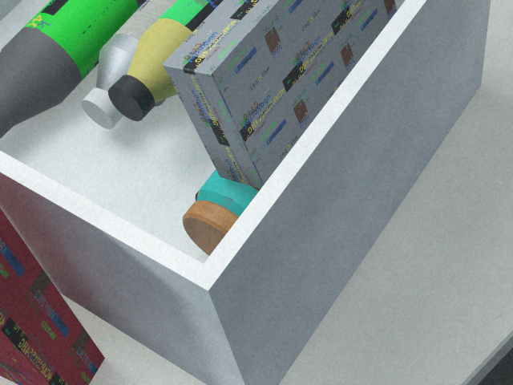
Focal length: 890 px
How far does the box at (268, 74) lie from the point of view of this shot?
A. 309 millimeters B. 520 millimeters
Answer: B. 520 millimeters
Estimate the camera's range to point (13, 214).
A. 887 millimeters B. 520 millimeters
Answer: B. 520 millimeters
Is point (320, 249) at less than 200 millimeters from the camera?
A. Yes B. No
Answer: B. No
Estimate the camera's range to point (495, 338).
A. 557 millimeters B. 1193 millimeters
Answer: A. 557 millimeters
How far is point (495, 338) to point (13, 214)?
A. 102 millimeters B. 529 millimeters C. 305 millimeters D. 176 millimeters
Answer: C. 305 millimeters
Between point (174, 111) and the box at (268, 74), what's the distance?
A. 415 millimeters B. 276 millimeters C. 184 millimeters
Answer: C. 184 millimeters
